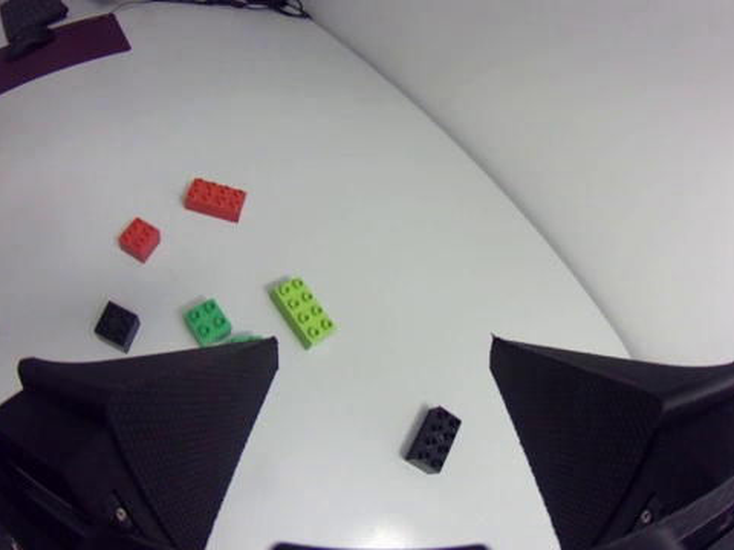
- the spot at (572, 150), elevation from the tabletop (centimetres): 17
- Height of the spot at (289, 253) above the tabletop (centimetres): 0
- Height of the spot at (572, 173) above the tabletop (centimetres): 13
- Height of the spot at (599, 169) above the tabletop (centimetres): 18
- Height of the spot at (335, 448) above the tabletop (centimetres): 0
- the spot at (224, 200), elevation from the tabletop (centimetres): 2
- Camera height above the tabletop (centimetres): 30
